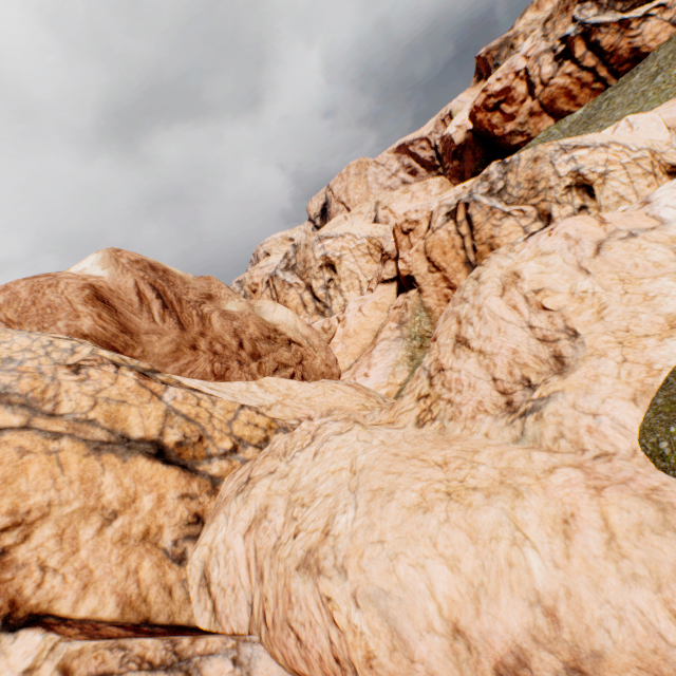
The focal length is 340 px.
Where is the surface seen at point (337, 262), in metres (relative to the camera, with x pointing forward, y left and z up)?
(39.38, 0.06, 8.80)

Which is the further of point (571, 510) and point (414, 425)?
point (414, 425)

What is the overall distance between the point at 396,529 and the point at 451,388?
2.78 metres

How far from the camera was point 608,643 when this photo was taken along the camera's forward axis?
2516 mm

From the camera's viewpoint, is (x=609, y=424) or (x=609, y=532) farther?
(x=609, y=424)

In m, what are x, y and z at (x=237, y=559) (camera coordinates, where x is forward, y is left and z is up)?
(5.14, 1.53, -3.37)

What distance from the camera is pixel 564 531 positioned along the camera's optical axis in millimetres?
2926

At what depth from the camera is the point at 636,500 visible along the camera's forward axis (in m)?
2.92

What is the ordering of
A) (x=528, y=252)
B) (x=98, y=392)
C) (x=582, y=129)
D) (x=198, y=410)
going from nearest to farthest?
(x=528, y=252), (x=98, y=392), (x=198, y=410), (x=582, y=129)

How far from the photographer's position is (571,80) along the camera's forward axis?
45.3 m

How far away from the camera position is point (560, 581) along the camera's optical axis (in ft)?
8.79

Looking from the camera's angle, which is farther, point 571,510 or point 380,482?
point 380,482

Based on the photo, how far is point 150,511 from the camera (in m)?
6.09

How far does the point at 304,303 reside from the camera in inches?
1590

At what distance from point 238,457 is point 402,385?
13721 millimetres

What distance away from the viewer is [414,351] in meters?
22.3

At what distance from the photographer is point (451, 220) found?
71.4 feet

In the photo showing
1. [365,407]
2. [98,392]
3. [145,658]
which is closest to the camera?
[145,658]

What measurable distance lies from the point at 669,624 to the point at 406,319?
68.3ft

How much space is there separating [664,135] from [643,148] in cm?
658

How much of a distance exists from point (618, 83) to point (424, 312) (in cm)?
4488

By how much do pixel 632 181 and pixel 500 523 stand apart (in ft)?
70.2

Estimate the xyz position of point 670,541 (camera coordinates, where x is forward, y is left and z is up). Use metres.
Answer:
(2.63, -2.58, -1.58)
